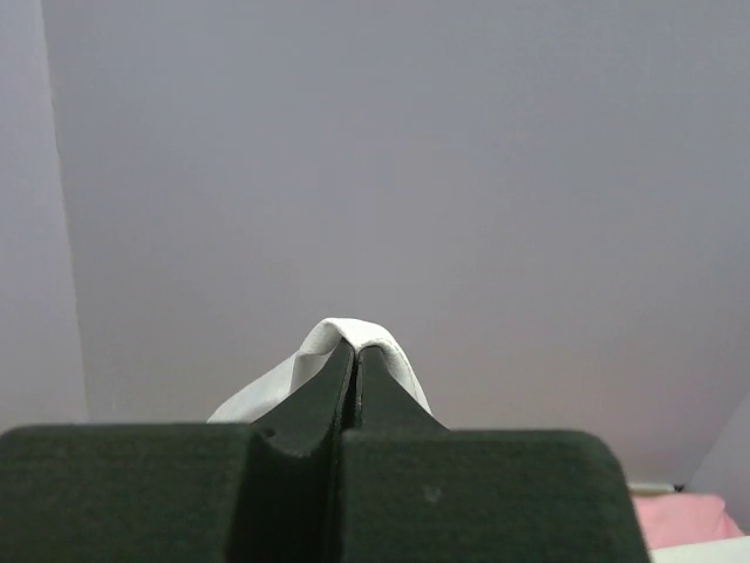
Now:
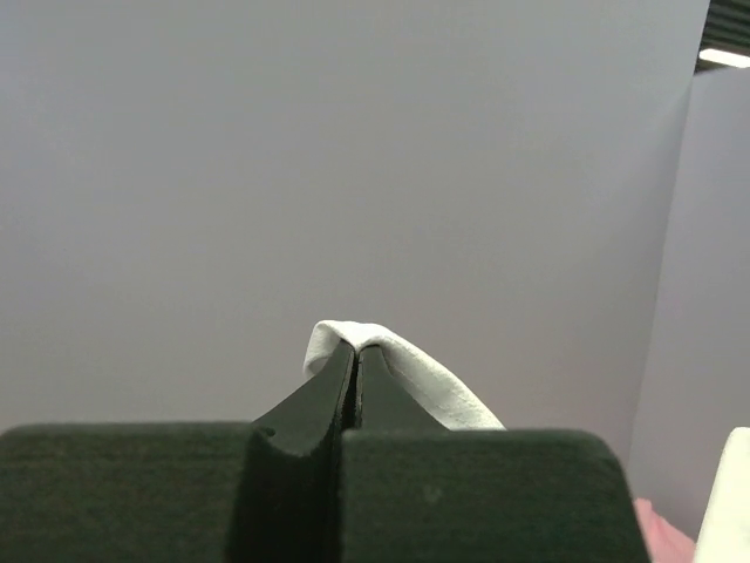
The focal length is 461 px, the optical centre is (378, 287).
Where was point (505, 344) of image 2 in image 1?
[612, 302]
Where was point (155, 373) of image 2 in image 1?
[238, 254]
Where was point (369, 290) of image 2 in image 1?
[476, 211]
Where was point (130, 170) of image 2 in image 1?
[241, 24]
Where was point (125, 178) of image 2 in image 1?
[235, 33]
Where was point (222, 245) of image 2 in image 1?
[326, 130]
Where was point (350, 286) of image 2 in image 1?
[456, 203]
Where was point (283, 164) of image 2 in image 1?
[411, 44]
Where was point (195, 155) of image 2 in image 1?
[314, 16]
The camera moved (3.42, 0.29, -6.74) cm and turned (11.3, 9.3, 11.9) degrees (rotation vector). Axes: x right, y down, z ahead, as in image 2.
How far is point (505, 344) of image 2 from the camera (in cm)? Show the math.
In image 1: (612, 302)
Lens distortion: small
With the camera's turn undone = (612, 302) rotated by (-11.3, -9.3, -11.9) degrees = (535, 351)
Parallax in x = 535 - 505 = 30 px
Pixels from centre = 535 - 378 = 157 px
Depth = (focal length * move right - pixels from centre * move ahead) / parallax = (461 * 3.42 - 157 * (-6.74)) / 30 = (1576.62 - (-1058.18)) / 30 = 2634.8 / 30 = 87.8 cm
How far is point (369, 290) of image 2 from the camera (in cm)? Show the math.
In image 1: (476, 211)
Lens distortion: small
With the camera's turn undone = (476, 211) rotated by (-11.3, -9.3, -11.9) degrees = (391, 292)
Parallax in x = 391 - 369 = 22 px
Pixels from centre = 391 - 378 = 13 px
Depth = (focal length * move right - pixels from centre * move ahead) / parallax = (461 * 3.42 - 13 * (-6.74)) / 22 = (1576.62 - (-87.62)) / 22 = 1664.24 / 22 = 75.6 cm
